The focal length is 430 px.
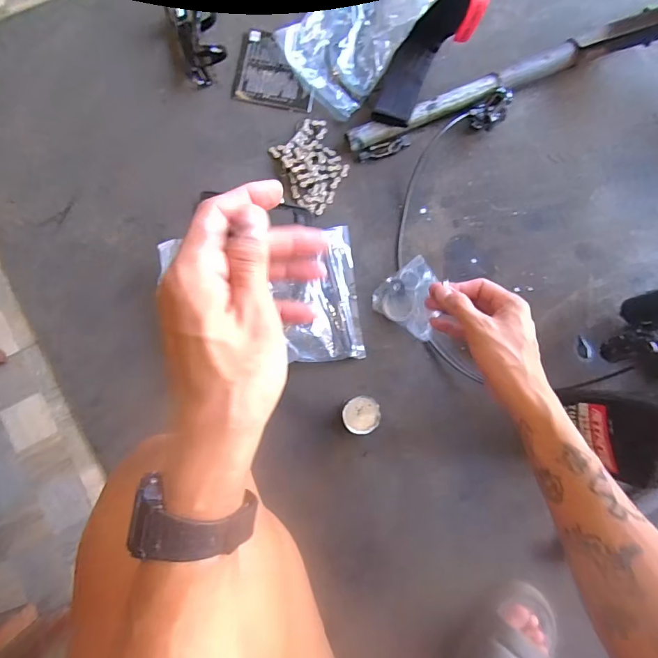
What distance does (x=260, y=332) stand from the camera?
21.7 cm

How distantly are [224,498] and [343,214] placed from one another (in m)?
0.549

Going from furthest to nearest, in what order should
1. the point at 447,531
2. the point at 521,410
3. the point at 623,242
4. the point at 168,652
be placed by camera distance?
the point at 623,242 > the point at 447,531 > the point at 521,410 > the point at 168,652

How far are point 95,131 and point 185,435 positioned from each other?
2.150ft

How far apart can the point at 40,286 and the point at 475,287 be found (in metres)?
0.615

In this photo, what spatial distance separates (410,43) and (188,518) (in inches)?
30.56

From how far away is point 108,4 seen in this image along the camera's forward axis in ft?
2.099

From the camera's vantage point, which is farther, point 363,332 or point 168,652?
point 363,332

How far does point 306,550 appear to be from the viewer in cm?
62.1

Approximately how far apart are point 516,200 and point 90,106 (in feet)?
2.295

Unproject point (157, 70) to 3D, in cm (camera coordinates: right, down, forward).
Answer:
(-27.1, -41.1, 67.5)

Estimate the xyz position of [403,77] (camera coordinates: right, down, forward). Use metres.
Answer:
(0.120, -0.405, 0.685)

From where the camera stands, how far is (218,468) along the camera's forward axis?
0.686ft

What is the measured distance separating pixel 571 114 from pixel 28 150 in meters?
0.883

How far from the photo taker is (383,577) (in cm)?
61.5

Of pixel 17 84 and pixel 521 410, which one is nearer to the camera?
pixel 521 410

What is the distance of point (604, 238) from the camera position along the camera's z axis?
70.5 cm

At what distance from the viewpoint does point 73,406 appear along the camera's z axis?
634 millimetres

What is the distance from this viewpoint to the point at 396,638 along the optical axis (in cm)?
58.6

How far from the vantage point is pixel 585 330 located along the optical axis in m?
0.696

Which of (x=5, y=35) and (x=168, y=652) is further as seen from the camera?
(x=5, y=35)

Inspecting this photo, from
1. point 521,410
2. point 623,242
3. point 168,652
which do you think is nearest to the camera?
point 168,652

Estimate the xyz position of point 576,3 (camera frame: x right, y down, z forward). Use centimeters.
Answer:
(44.1, -58.0, 75.7)
